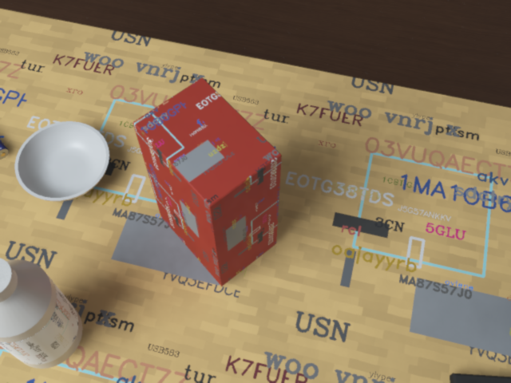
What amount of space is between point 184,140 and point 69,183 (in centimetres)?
21.2

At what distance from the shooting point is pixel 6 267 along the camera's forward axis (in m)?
0.44

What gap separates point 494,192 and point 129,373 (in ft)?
1.27

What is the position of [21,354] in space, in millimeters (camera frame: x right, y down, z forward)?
(-187, 130, 501)

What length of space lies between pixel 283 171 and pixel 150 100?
0.552 ft

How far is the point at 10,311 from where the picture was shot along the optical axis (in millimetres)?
450

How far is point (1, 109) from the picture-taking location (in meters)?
0.68

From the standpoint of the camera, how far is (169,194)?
0.52 metres

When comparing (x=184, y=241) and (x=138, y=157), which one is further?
(x=138, y=157)

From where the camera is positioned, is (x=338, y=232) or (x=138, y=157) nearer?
(x=338, y=232)

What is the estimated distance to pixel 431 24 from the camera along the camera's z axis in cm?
178.0

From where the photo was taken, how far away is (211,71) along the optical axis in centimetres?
70.0

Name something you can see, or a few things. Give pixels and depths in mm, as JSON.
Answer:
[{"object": "bowl", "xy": [61, 161], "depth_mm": 639}]

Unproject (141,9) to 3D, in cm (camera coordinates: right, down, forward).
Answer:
(-32.9, -52.7, 181.4)

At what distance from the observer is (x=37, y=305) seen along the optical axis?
1.518ft

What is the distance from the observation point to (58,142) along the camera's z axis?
644mm

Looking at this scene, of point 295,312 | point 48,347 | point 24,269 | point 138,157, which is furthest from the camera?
point 138,157

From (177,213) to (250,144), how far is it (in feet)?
0.37
